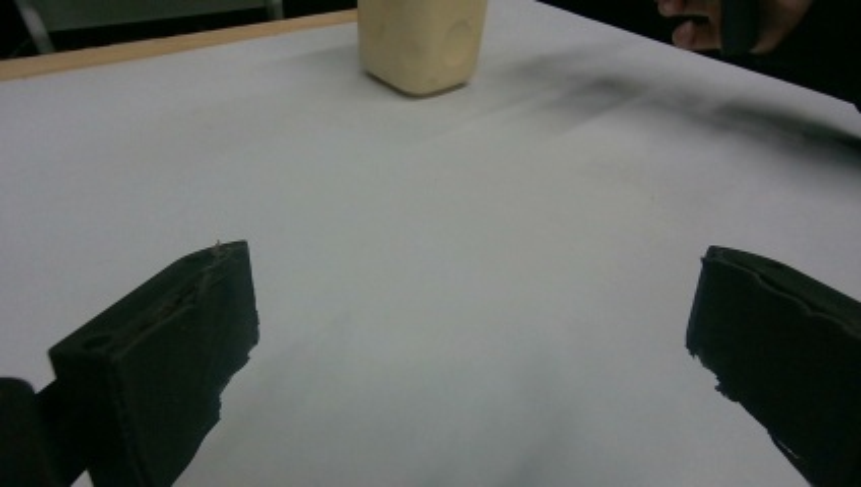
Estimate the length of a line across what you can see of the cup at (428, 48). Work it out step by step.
Real size ≈ 9.6 cm
Edge pixels: (360, 48), (478, 48)
Size in the image = 478 - 360 = 118 px
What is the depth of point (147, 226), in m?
0.218
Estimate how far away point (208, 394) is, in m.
0.073
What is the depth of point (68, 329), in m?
0.171
